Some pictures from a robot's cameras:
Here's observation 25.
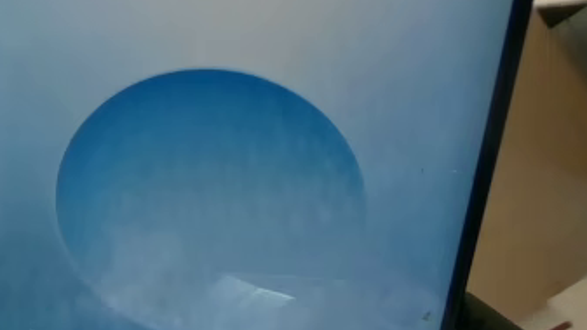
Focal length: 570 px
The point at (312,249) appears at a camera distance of 3.3 inches.
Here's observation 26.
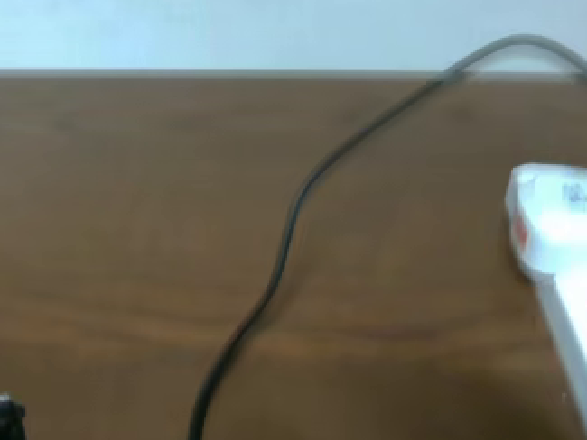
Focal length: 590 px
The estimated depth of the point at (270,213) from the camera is 15.2 inches.
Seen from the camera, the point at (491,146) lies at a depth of 17.5 inches.
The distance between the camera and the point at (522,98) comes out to 20.0 inches.
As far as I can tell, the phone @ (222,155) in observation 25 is 3.0 inches from the camera.
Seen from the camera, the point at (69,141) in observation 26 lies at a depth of 18.7 inches.
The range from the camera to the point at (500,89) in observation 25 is 3.0 inches.
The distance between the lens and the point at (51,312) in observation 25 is 3.3 inches.
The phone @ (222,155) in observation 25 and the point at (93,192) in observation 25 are 0.7 inches apart.
